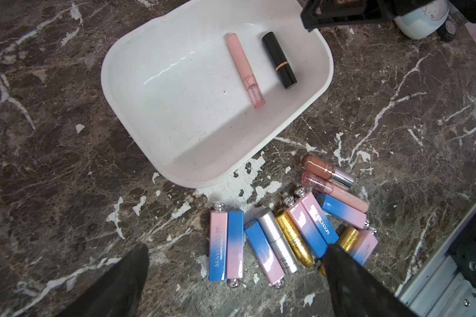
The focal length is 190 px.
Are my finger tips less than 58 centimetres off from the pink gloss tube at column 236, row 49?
Yes.

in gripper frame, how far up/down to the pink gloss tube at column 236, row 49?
Up 7.5 centimetres.

